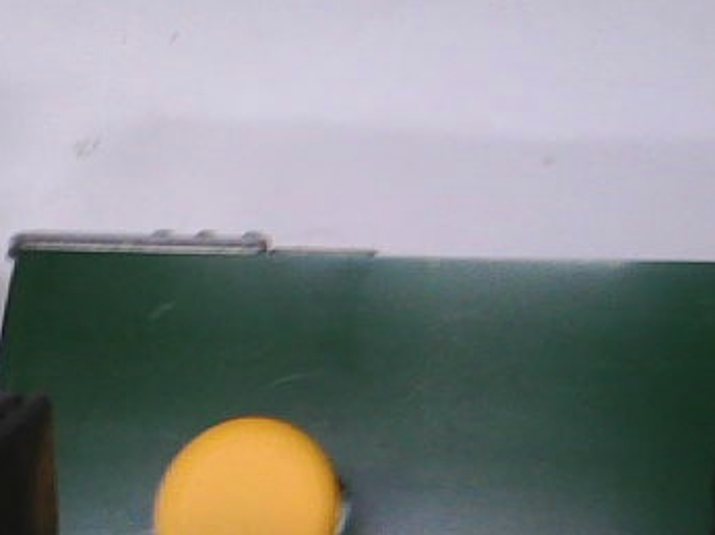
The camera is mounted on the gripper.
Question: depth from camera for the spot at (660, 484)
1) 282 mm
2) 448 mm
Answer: 1

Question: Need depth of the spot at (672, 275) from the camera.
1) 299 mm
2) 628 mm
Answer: 1

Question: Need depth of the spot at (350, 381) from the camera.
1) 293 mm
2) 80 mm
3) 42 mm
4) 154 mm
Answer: 1

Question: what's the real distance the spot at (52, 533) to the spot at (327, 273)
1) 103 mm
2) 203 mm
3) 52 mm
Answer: 2

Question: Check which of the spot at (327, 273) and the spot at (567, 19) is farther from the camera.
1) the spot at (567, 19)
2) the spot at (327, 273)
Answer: 1

